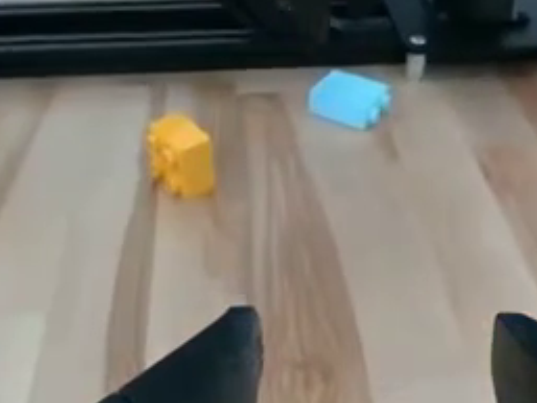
<question>From the camera's view, which side of the blue block at pixel column 349, row 101 should I push, right or left, to slide it toward the yellow block at pixel column 180, row 153?</question>
<answer>right</answer>
<question>If a person described the yellow block at pixel column 180, row 153 as being to the left of the blue block at pixel column 349, row 101 here, did they make an error?</question>
<answer>no</answer>
